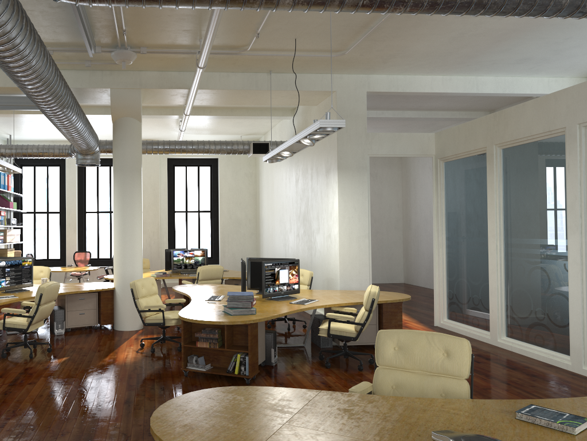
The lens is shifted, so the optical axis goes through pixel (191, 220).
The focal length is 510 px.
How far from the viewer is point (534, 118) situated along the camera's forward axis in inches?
262

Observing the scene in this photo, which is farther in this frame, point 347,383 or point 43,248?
point 43,248

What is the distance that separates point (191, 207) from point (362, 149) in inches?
588

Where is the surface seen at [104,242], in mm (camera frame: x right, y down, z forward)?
(-3806, 956, 22012)

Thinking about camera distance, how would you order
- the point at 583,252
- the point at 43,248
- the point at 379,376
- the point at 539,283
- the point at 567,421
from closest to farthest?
the point at 567,421
the point at 379,376
the point at 583,252
the point at 539,283
the point at 43,248

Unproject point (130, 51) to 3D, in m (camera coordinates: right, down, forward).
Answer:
(-0.89, -2.46, 7.41)

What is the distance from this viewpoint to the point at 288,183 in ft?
39.7

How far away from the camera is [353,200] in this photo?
350 inches

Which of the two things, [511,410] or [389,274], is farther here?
[389,274]

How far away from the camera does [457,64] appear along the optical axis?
27.6 feet

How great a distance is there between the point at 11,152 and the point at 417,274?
39.1ft

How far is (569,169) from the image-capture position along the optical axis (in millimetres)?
6118

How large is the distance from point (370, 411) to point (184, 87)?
6.86 metres

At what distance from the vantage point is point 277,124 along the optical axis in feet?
42.8

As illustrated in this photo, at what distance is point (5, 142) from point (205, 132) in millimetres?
6039

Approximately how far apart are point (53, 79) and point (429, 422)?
504 centimetres

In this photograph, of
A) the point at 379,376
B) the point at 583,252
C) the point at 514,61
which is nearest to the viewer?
the point at 379,376

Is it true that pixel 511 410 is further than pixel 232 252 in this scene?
No

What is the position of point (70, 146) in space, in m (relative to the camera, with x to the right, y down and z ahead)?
(-2.75, -1.67, 11.54)

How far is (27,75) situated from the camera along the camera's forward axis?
524 cm

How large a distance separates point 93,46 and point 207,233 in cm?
1719

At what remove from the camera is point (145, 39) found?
7222 millimetres

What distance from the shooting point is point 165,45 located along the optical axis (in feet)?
24.4
